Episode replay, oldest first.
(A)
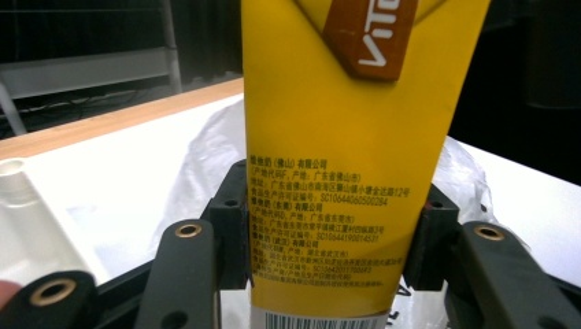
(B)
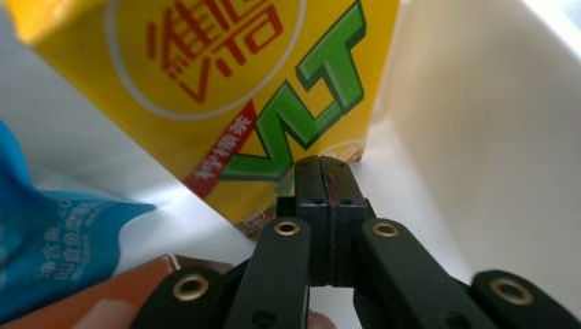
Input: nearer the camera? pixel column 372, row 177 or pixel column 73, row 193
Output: pixel column 73, row 193
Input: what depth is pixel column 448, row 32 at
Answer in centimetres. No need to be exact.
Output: about 9 centimetres
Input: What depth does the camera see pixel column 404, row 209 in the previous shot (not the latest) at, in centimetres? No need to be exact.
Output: about 7 centimetres
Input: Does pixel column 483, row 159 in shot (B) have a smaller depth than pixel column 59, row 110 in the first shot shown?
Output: yes
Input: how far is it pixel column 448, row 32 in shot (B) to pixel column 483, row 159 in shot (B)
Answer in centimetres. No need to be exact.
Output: about 4 centimetres
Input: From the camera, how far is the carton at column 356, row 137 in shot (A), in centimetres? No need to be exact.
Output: about 7 centimetres
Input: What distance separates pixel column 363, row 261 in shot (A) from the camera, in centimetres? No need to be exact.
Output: about 8 centimetres
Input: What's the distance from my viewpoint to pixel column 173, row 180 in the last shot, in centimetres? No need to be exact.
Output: about 14 centimetres
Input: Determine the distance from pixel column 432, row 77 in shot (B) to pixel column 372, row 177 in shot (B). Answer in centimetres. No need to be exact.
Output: about 5 centimetres
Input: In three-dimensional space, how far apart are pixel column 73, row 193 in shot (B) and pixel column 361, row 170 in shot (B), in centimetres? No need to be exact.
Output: about 11 centimetres
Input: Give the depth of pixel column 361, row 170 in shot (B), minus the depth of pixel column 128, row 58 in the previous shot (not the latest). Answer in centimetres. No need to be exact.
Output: -136 centimetres
